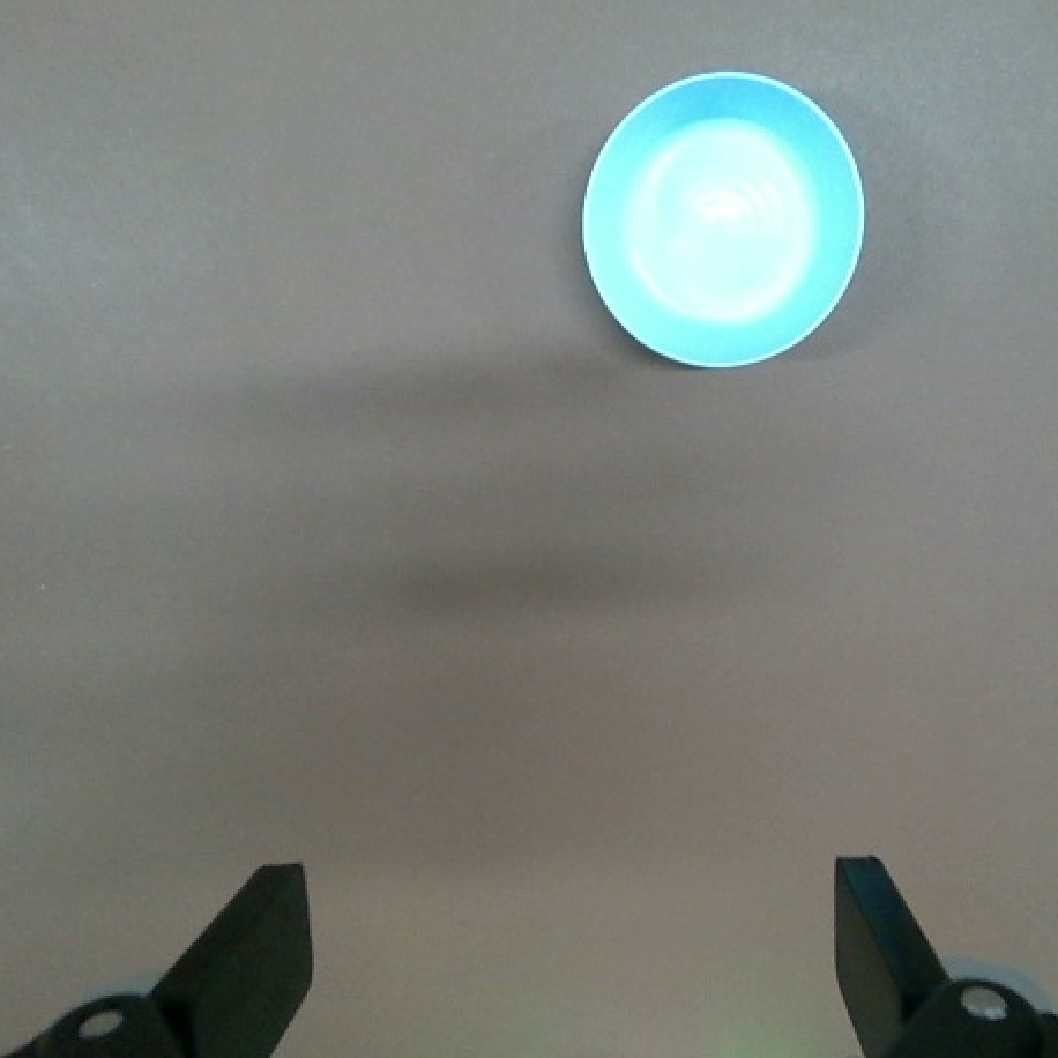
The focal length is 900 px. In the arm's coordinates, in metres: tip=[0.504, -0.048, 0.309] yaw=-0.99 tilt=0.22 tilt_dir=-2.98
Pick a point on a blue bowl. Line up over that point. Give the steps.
Blue bowl: at (726, 188)
Spot straight below the gripper: (658, 477)
Error right in the image ≈ 0.033 m
Error up in the image ≈ 0.139 m
Image right, in the arm's axes = (cos(yaw), sin(yaw)) = (cos(-0.99), sin(-0.99)) = (0.549, -0.836)
Image up, in the arm's axes = (-sin(yaw), cos(yaw)) = (0.836, 0.549)
Move = error right × image right + error up × image up = 0.033 × (0.549, -0.836) + 0.139 × (0.836, 0.549) = (0.134, 0.049) m
Goal = tip + move = (0.504, -0.048) + (0.134, 0.049) = (0.638, 0.001) m
Distance to move = √(0.134² + 0.049²) = 0.143 m
Lined up before moving (within 0.02 m)? 0.143 ≥ 0.02, so no
